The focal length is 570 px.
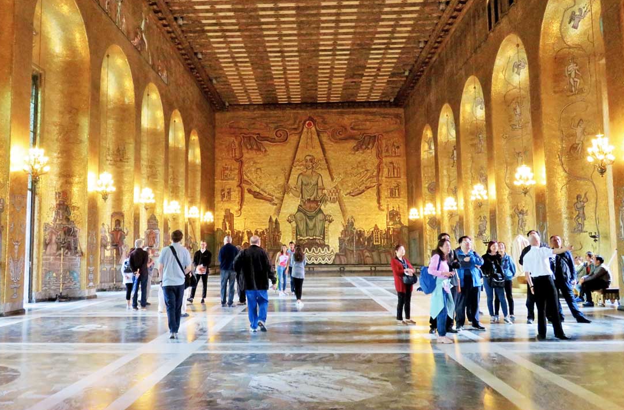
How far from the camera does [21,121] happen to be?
1058 centimetres

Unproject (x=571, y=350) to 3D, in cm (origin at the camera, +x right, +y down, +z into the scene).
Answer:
(293, 164, 672)

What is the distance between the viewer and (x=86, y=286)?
44.9 feet

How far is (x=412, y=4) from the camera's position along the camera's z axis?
1893 centimetres

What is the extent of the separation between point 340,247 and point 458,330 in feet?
70.5

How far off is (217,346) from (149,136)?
555 inches

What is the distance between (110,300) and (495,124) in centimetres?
1151

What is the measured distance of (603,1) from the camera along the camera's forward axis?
1077cm

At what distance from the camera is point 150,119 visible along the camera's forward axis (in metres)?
19.7

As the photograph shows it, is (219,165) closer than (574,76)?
No

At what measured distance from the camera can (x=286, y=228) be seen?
1172 inches

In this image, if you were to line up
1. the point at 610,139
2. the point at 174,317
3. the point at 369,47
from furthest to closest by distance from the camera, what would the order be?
the point at 369,47, the point at 610,139, the point at 174,317

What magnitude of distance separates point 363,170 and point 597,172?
17751 mm

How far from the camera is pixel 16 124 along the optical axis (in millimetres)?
10437

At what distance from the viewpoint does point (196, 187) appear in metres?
26.4

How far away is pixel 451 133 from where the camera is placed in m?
23.5

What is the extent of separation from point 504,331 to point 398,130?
2334 cm

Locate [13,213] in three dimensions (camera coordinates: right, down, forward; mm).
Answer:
(-5531, 158, 10316)

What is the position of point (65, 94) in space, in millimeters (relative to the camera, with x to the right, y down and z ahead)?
(-6005, -2706, 13566)

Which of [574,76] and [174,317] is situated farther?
[574,76]

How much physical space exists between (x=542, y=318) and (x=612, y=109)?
5186mm

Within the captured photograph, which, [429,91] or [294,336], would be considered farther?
[429,91]

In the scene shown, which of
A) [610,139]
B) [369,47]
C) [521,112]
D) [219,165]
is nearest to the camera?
[610,139]
